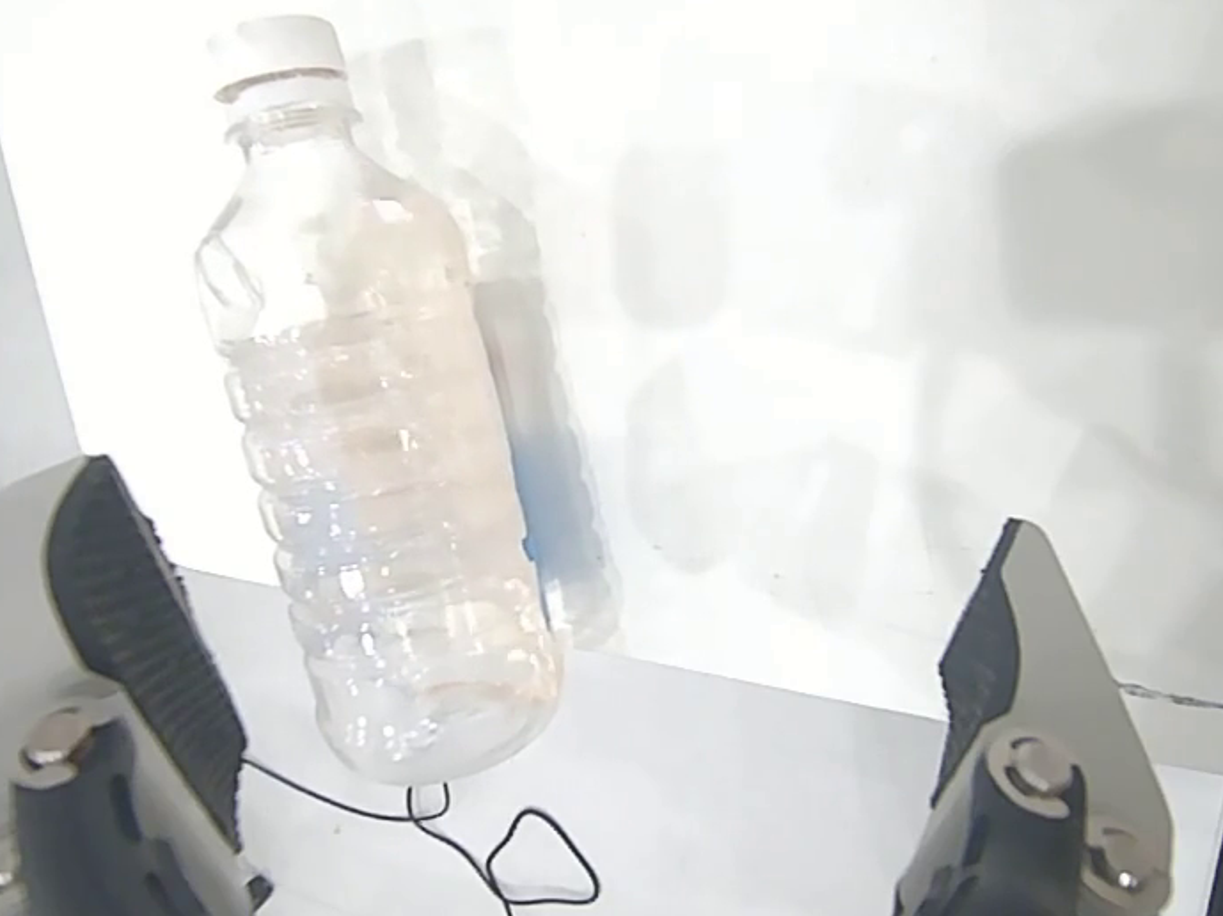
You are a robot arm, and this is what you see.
the white bottle max extent: 18 cm
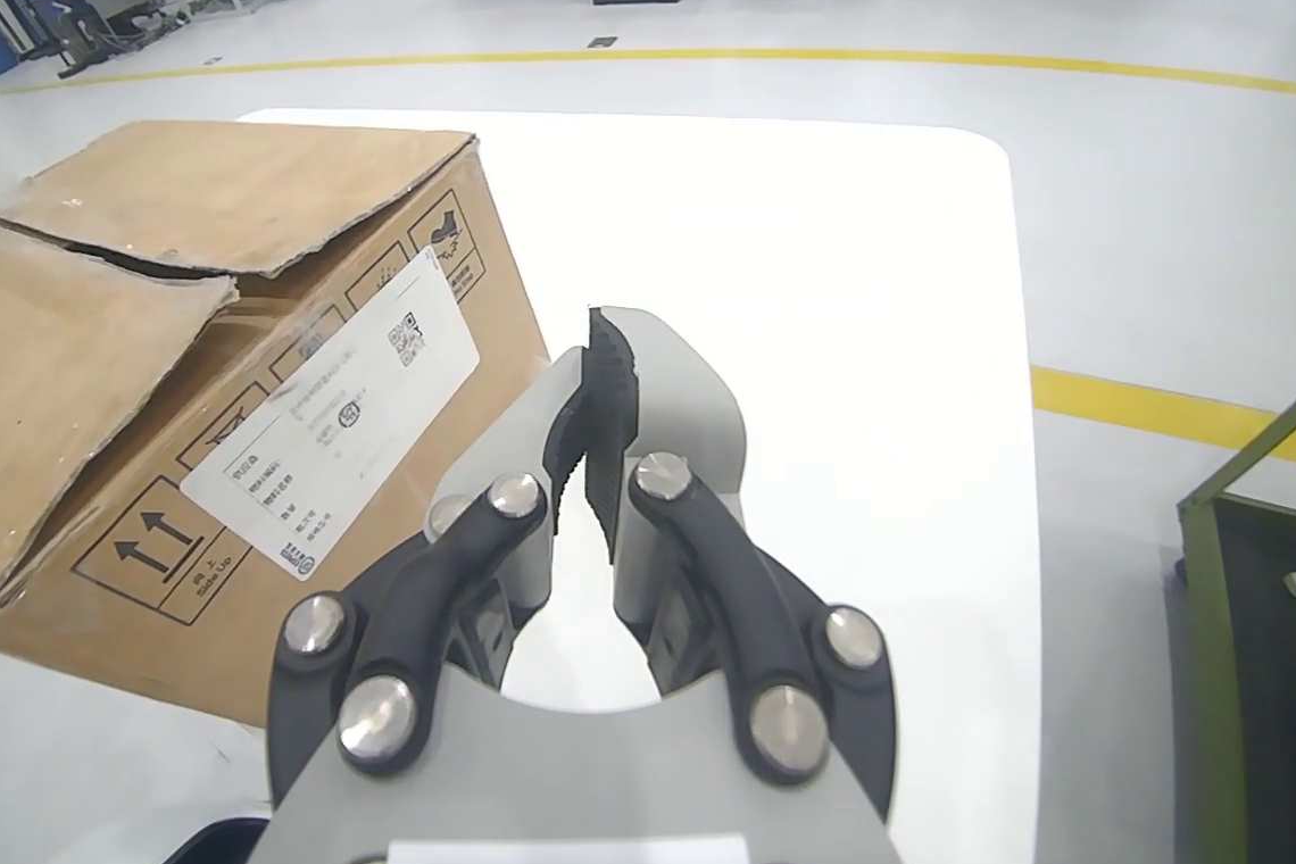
the white label seen at (310,457) max extent: 13 cm
